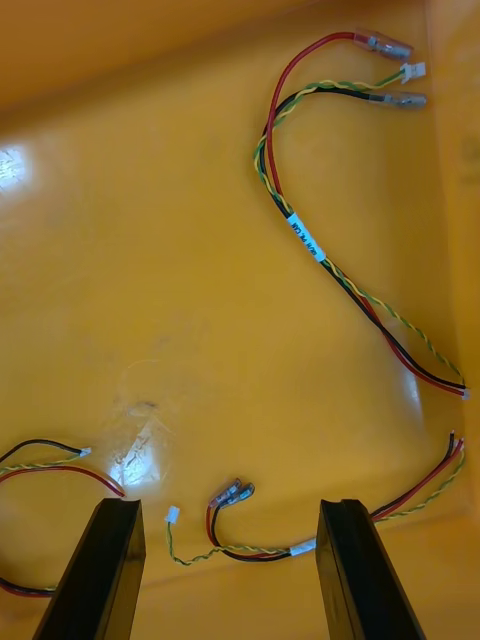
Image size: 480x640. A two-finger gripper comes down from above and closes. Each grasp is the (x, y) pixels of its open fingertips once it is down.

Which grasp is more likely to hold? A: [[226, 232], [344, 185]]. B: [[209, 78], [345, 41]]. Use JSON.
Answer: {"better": "A", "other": "slips"}

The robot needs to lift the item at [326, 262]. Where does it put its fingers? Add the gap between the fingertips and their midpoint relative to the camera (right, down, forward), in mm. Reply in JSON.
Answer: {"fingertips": [[240, 213], [320, 188]], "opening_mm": 34, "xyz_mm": [20, -49, 162]}

